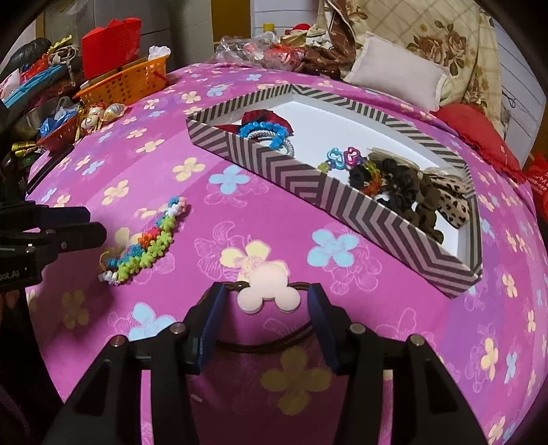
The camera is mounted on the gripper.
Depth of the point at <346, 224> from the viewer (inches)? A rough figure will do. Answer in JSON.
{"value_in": 6}
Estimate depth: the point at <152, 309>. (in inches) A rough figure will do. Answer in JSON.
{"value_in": 5}
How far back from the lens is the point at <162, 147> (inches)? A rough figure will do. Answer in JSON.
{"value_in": 9}
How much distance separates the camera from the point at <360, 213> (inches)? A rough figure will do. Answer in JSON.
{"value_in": 5}
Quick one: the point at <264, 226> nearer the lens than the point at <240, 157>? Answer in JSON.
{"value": true}
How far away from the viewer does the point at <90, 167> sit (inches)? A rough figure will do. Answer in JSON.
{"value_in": 9}
